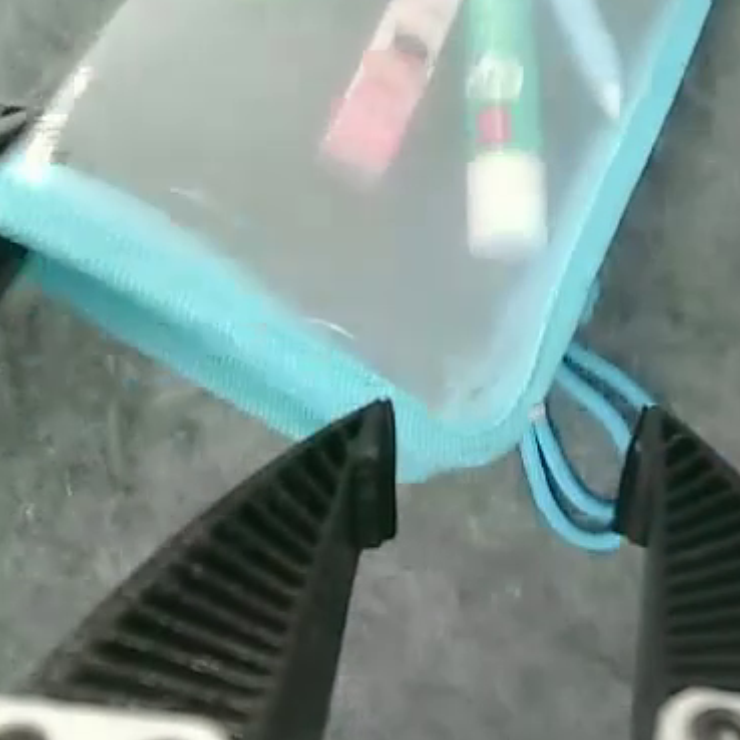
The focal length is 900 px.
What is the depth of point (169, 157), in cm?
21.2
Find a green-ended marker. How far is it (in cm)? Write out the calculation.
Location: (502, 91)
Endpoints: (466, 98), (539, 96)
Apparent span = sqrt((539 - 466)**2 + (98 - 96)**2) = 73 px
Physical span ~ 2.1 cm
Distance from the camera = focal length * physical span / apparent span = 900 * 2.1 / 73 = 25.9 cm
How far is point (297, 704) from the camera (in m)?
0.09
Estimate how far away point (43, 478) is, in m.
0.27
